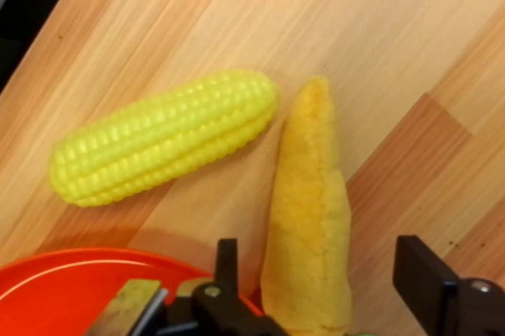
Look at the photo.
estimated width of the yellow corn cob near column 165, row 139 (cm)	3
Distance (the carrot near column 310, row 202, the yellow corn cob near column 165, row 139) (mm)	57
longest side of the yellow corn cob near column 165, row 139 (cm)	9
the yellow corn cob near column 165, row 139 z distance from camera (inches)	6
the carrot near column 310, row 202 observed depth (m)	0.16
